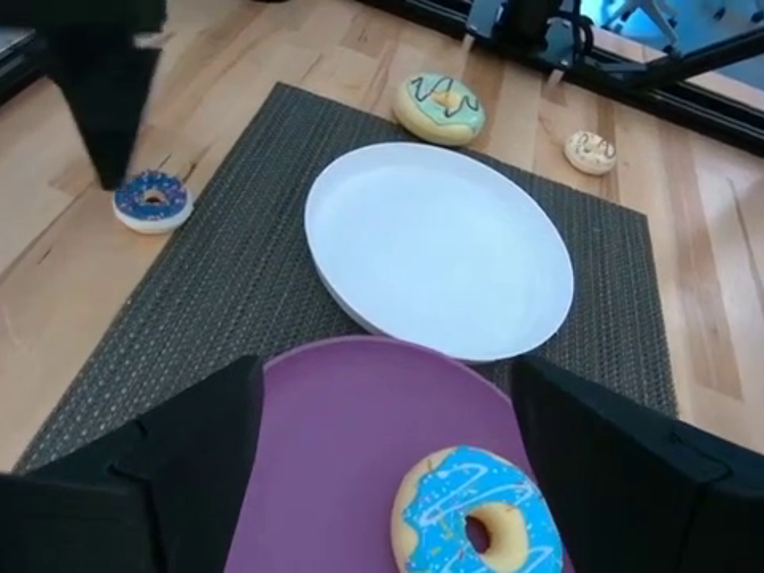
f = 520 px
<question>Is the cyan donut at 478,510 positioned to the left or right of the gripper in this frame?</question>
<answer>Right, I think.</answer>
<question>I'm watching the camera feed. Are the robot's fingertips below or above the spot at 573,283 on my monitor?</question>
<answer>The robot's fingertips appear below the spot at 573,283 in the photo.</answer>
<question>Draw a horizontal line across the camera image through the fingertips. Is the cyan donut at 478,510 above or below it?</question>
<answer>The cyan donut at 478,510 appears below the fingertips in the camera image.</answer>
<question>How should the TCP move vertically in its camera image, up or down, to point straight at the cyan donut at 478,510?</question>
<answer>Go down to aim at the cyan donut at 478,510.</answer>
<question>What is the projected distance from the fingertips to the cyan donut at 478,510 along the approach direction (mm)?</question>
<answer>96 millimetres in the pointing direction.</answer>
